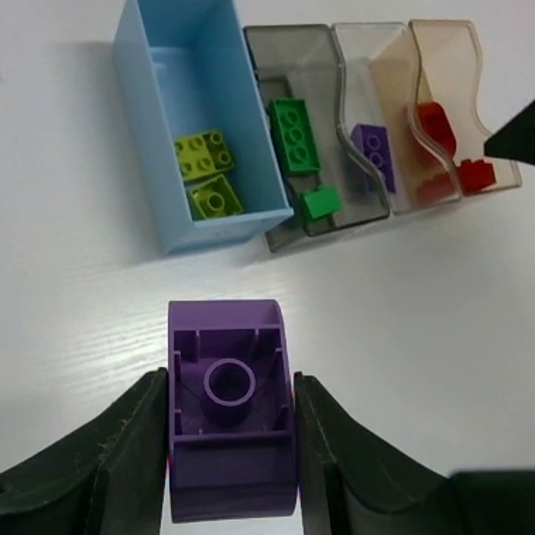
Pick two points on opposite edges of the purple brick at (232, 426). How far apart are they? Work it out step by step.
True size ≈ 5.7 cm
Edges: (231, 301), (234, 517)
Size in the image = √((234 − 231)² + (517 − 301)²) = 216 px
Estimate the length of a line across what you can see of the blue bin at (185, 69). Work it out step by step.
True size ≈ 9.5 cm
Edges: (132, 127), (259, 94)
Size in the image = √((259 − 132)² + (127 − 94)²) = 131 px
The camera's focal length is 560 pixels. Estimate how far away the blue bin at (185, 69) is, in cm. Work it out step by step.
Distance = focal length × true size / size in the image = 560 × 9.5 / 131 = 40.6 cm
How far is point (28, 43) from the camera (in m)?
0.390
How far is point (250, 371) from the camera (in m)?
0.143
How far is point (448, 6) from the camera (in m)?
0.592
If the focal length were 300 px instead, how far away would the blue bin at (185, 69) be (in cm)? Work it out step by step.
Distance = focal length × true size / size in the image = 300 × 9.5 / 131 = 21.8 cm
